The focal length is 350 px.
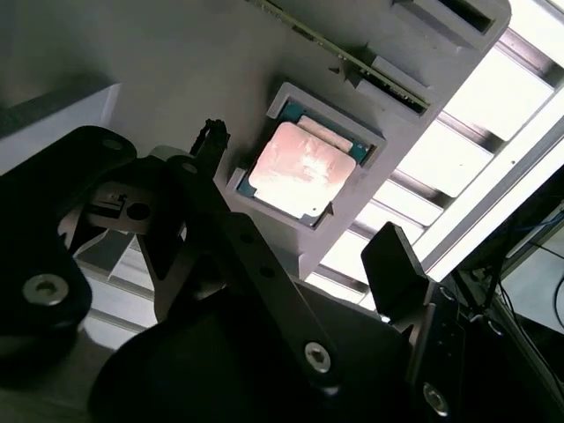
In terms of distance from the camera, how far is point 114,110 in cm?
17.3

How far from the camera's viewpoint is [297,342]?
6.6 cm

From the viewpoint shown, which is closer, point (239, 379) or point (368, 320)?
point (239, 379)

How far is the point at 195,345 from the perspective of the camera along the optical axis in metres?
0.065

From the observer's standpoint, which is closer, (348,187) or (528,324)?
(348,187)

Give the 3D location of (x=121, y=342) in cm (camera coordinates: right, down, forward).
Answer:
(-12.7, 10.6, 27.5)

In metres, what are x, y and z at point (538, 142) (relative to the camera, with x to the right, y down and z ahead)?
(0.137, -0.035, 0.184)

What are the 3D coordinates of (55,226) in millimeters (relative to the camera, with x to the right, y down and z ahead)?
(-46, 4, 71)

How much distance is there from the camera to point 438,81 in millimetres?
162

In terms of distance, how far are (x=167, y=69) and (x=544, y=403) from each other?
0.593 ft

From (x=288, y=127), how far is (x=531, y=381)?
125mm

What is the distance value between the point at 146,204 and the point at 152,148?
9.0cm

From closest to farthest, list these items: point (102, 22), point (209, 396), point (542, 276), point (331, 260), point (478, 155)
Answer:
point (209, 396), point (102, 22), point (478, 155), point (331, 260), point (542, 276)

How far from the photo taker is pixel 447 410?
67mm

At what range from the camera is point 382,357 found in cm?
8.1

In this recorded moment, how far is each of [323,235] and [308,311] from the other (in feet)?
0.448

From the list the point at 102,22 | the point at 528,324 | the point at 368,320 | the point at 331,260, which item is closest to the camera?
the point at 368,320

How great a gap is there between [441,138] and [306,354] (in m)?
0.157

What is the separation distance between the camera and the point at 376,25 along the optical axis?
0.151m

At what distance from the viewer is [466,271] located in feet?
4.126

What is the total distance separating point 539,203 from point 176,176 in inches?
51.98

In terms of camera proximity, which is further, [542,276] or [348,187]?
[542,276]

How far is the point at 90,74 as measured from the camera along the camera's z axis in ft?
0.540
